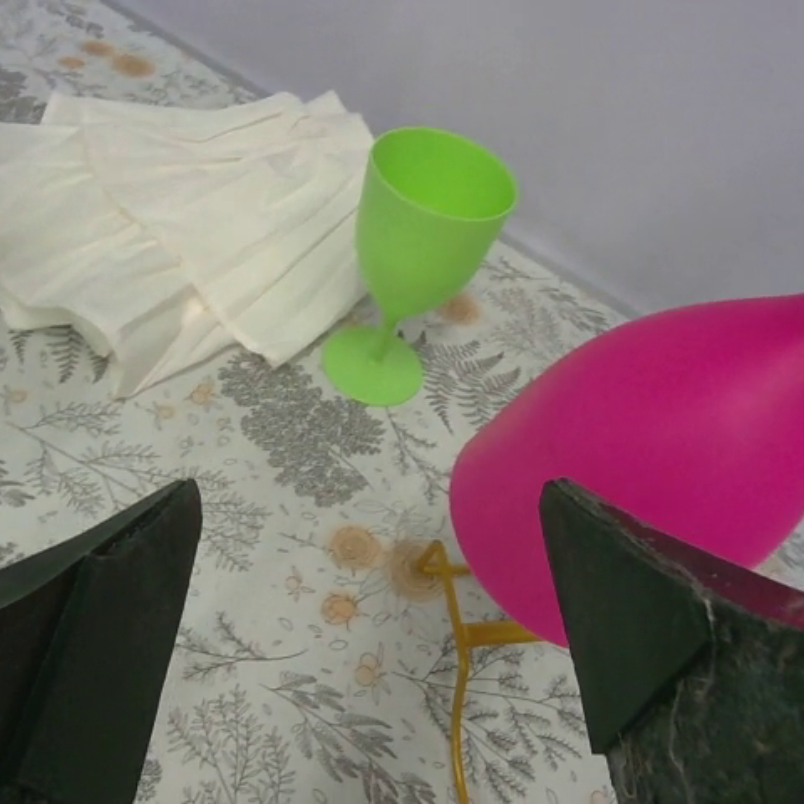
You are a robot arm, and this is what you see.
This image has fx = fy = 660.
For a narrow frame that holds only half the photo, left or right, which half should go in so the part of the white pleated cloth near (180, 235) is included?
left

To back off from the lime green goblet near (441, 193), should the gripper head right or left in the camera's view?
left

